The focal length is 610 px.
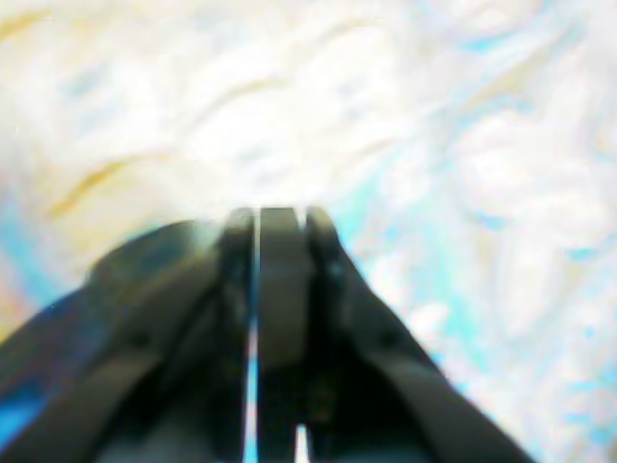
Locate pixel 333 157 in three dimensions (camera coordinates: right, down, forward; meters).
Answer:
(0.005, -0.017, 0.142)

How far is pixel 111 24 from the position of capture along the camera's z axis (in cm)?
11.0

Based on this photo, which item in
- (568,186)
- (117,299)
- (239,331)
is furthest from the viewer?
(568,186)

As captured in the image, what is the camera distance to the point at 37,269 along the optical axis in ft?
0.339

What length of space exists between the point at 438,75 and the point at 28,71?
0.100 meters

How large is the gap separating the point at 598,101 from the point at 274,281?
162 mm

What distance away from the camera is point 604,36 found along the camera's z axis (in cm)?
20.9

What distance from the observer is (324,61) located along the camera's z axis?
0.139 meters

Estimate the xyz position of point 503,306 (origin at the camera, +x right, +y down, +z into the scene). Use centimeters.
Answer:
(5.7, 2.3, 18.2)

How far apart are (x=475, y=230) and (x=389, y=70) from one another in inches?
2.06

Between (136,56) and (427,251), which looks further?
(427,251)

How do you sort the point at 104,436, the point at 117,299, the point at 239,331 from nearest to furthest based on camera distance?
the point at 104,436, the point at 239,331, the point at 117,299

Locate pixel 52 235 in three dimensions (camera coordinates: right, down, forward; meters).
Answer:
(-0.045, 0.001, 0.105)

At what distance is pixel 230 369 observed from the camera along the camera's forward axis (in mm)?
91

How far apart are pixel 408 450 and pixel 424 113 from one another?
107 mm

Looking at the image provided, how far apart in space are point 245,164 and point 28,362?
57 mm

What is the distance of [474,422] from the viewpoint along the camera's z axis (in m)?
0.070

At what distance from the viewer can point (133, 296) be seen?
0.114 meters

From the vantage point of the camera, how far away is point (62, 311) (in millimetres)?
106

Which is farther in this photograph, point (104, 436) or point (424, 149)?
point (424, 149)

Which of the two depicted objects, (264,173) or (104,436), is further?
(264,173)

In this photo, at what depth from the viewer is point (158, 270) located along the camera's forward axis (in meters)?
0.116

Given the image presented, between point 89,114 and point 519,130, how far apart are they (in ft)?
0.412
